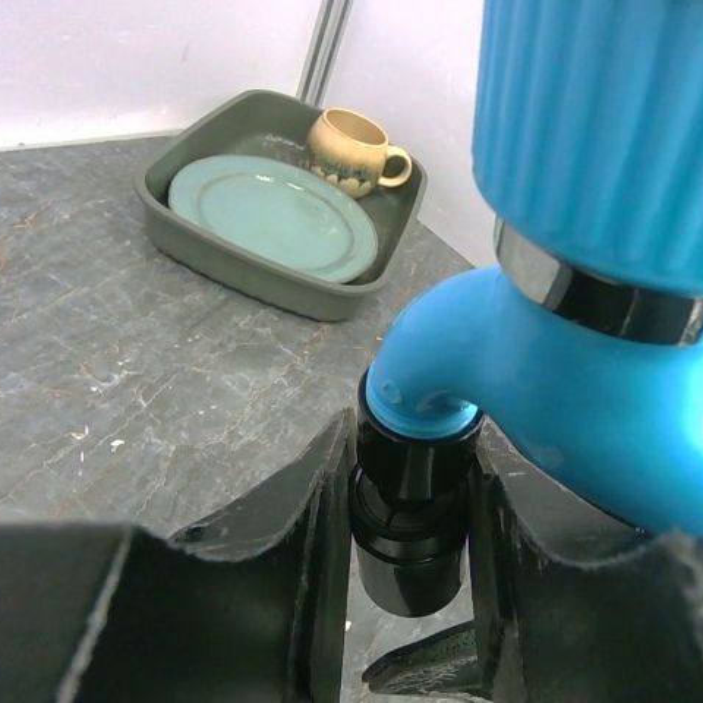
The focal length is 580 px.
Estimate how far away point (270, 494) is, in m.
0.09
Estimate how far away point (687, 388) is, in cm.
7.0
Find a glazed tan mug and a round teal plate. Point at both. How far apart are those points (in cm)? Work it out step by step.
Glazed tan mug: at (350, 150), depth ≈ 67.1 cm
Round teal plate: at (267, 205), depth ≈ 62.7 cm
Gap in the image plane ≈ 11.5 cm
Depth gap = 67.1 - 62.7 = 4.4 cm
Total distance = √(gap in the image plane² + depth gap²) = √(11.5² + 4.4²) = 12.3 cm
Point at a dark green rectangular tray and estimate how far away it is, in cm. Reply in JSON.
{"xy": [262, 123], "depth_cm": 74.2}
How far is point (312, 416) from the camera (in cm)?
48.6
